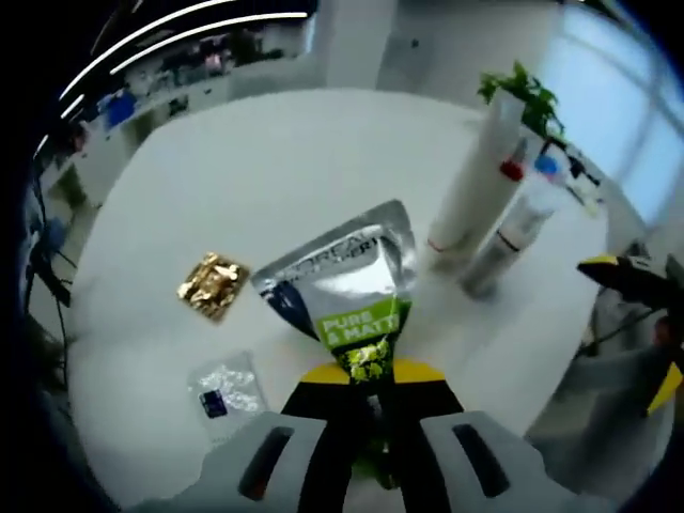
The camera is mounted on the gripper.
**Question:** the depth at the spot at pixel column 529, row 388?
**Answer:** Looks like 16.5 centimeters.

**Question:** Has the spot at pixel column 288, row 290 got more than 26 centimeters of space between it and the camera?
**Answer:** Nope

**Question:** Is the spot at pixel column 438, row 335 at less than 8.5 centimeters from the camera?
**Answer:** Nope

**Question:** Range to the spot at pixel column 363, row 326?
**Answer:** Around 10.4 centimeters.

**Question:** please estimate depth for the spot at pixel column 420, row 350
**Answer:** Roughly 18.4 centimeters from the viewpoint.

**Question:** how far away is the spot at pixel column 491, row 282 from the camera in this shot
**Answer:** Roughly 20.0 centimeters from the viewpoint.

